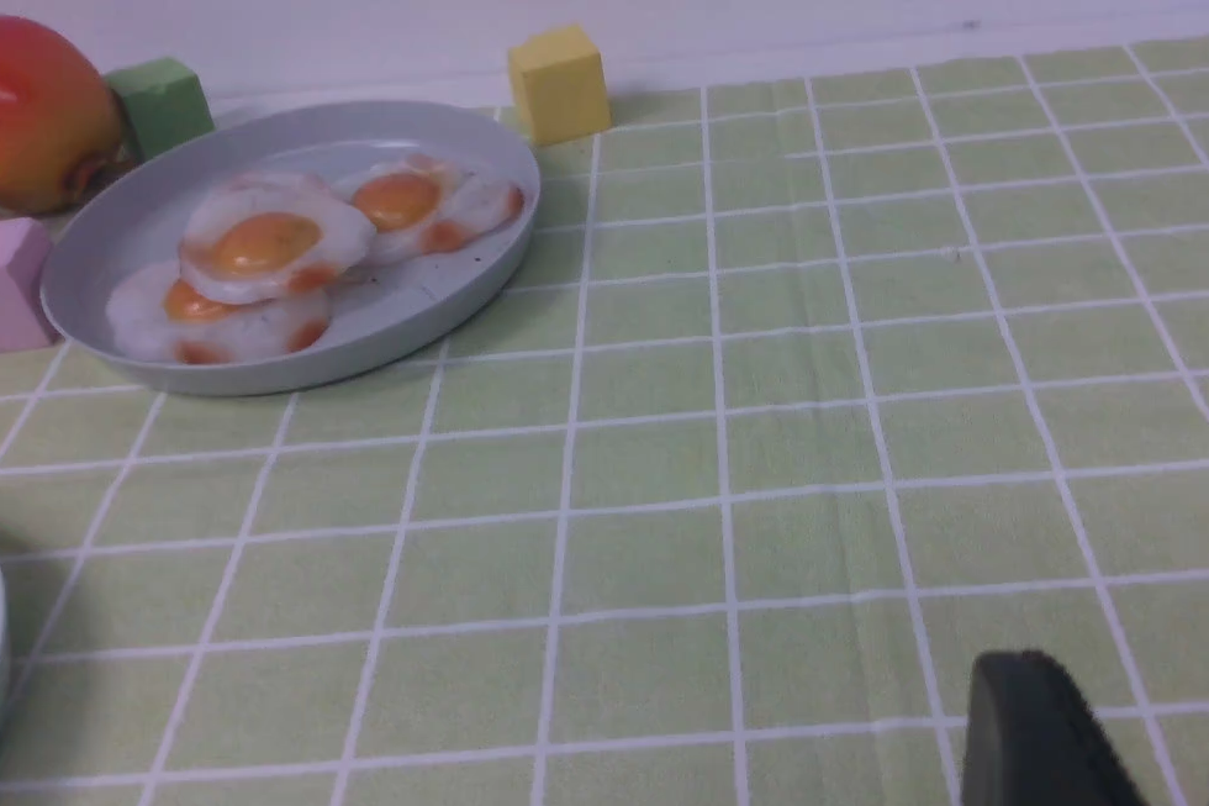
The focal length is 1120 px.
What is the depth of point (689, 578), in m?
0.305
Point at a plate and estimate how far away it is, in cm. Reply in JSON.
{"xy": [328, 140], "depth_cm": 49.6}
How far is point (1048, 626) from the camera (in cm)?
28.3
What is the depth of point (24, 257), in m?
0.405
